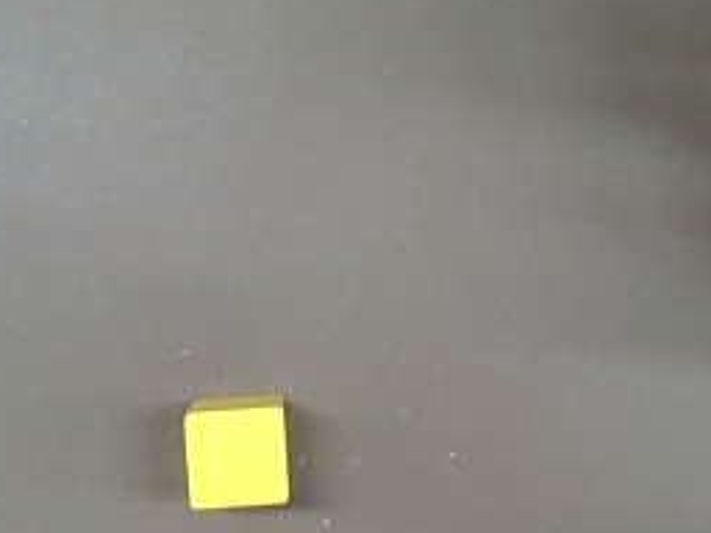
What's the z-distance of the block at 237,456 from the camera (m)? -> 0.537 metres, roughly.
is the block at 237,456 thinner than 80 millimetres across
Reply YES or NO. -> YES
